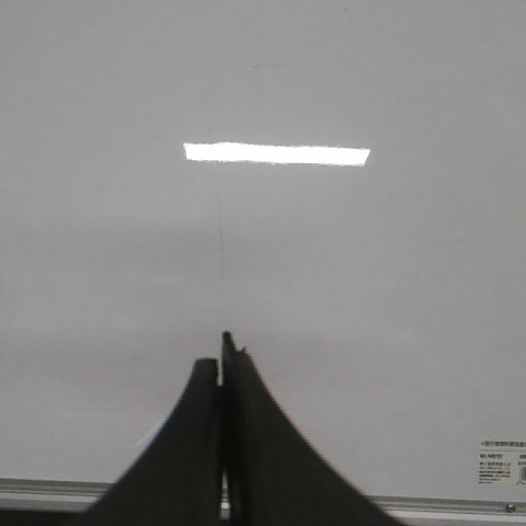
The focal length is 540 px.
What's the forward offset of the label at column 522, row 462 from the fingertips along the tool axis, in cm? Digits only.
16.6
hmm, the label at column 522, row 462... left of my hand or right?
right
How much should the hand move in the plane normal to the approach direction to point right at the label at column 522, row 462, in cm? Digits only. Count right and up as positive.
18.1, -16.4
